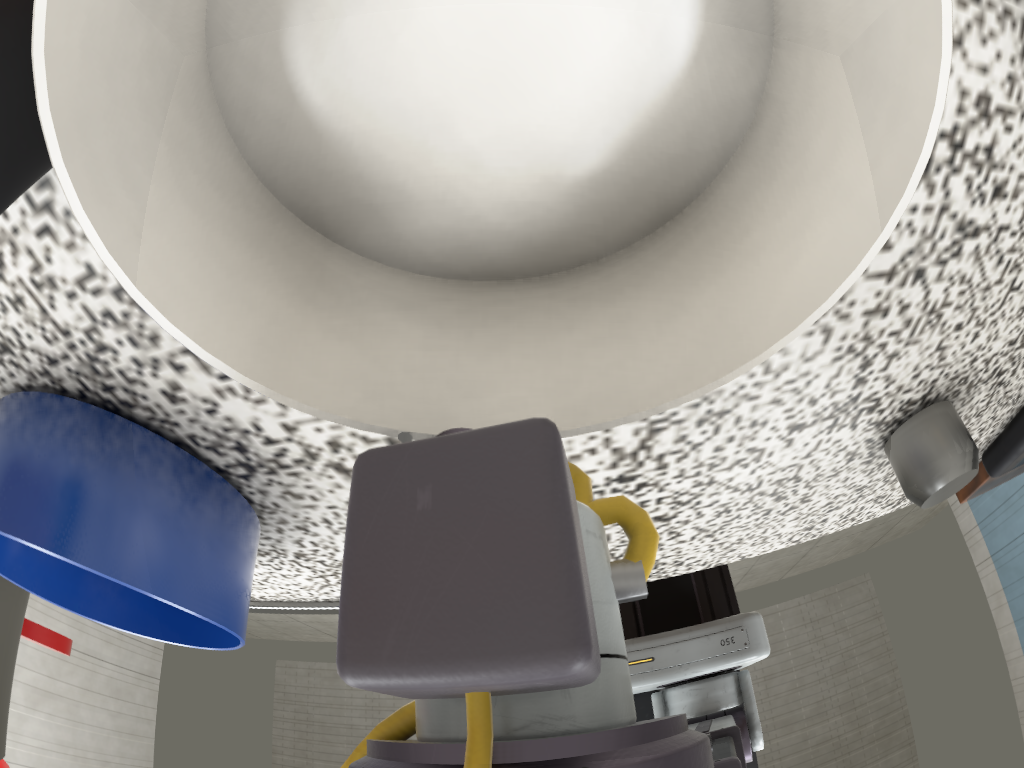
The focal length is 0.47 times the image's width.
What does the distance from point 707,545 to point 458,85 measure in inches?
13.24

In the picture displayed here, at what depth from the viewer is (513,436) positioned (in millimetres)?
66

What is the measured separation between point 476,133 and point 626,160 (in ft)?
0.117

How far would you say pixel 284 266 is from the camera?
9.6 cm

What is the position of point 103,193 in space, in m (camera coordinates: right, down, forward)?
(-0.062, -0.029, 0.051)

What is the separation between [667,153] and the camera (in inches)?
4.03

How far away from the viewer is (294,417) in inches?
6.81

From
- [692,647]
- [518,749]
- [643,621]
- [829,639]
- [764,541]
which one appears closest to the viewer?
[518,749]

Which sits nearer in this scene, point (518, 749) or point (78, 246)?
point (518, 749)

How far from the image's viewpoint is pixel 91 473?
138 millimetres

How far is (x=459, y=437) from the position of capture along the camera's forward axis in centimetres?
6.8

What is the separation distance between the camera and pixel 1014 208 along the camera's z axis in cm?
11.0

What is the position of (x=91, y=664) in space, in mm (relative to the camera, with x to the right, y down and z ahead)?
(-3414, 2277, 2392)

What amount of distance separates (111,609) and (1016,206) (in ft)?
1.761

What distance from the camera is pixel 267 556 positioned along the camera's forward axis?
28.3 cm

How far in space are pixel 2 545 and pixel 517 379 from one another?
0.327m

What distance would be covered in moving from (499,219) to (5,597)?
53.2 centimetres

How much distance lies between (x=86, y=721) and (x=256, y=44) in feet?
15.582

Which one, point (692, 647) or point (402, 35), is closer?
point (402, 35)

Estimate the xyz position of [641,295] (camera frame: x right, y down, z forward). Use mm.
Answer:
(31, -21, 110)

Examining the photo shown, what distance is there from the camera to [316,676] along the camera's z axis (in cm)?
597.3

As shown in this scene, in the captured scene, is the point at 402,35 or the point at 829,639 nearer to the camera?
the point at 402,35

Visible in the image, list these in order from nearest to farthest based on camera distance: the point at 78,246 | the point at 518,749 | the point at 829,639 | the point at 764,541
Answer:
the point at 518,749, the point at 78,246, the point at 764,541, the point at 829,639
